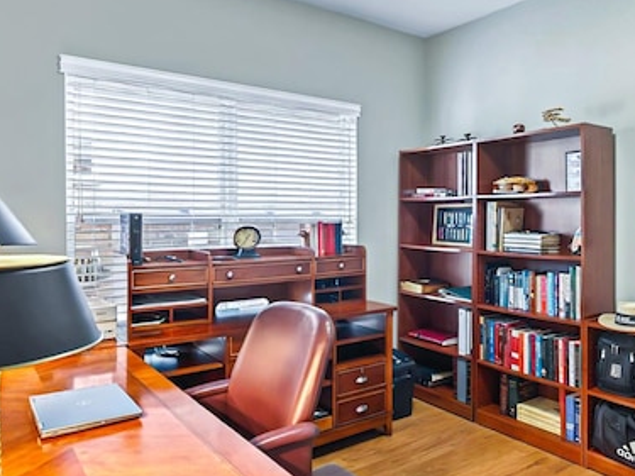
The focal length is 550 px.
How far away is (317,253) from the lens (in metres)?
3.49

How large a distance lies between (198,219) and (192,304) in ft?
2.06

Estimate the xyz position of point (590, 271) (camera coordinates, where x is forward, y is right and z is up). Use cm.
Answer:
(288, 150, -19)

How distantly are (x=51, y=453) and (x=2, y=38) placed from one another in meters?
2.20

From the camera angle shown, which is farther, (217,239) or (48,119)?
(217,239)

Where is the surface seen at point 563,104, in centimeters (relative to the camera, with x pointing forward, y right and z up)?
(329, 157, 85)

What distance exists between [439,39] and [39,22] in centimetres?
273

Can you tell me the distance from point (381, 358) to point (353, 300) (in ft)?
1.52

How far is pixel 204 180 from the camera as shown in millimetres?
3468

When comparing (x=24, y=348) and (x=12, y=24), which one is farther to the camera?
(x=12, y=24)

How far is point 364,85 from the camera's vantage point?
13.3ft

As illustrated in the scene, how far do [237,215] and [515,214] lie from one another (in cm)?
179

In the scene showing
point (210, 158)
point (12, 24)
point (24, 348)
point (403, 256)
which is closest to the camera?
point (24, 348)

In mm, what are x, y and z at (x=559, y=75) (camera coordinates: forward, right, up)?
(3300, 1555, 1044)

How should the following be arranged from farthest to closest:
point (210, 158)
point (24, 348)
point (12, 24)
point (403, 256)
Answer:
point (403, 256) → point (210, 158) → point (12, 24) → point (24, 348)

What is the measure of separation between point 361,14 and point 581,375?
110 inches

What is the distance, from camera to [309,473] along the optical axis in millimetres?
1912

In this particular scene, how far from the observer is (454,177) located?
402 cm

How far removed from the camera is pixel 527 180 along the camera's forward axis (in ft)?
10.6

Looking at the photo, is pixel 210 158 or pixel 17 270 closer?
pixel 17 270

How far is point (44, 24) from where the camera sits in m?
2.95

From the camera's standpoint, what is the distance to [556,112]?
9.80 ft

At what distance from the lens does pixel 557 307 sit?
303 cm
